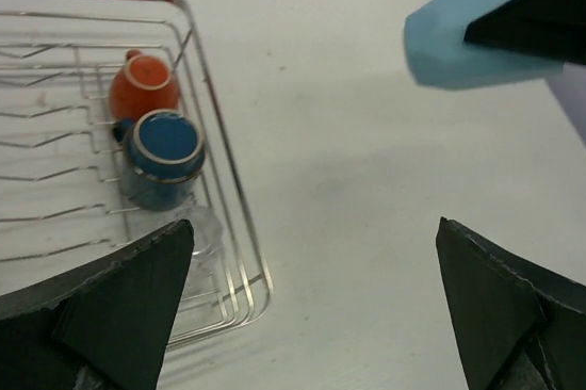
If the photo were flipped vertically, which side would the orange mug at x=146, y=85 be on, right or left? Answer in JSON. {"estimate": "left"}
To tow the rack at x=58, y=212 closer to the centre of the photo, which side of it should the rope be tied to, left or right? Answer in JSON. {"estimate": "right"}
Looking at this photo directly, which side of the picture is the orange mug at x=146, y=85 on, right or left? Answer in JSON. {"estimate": "left"}
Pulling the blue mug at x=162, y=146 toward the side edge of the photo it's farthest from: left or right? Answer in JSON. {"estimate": "right"}
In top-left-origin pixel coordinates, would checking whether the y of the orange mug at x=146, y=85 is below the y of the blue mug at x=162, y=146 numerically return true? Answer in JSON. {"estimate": "yes"}
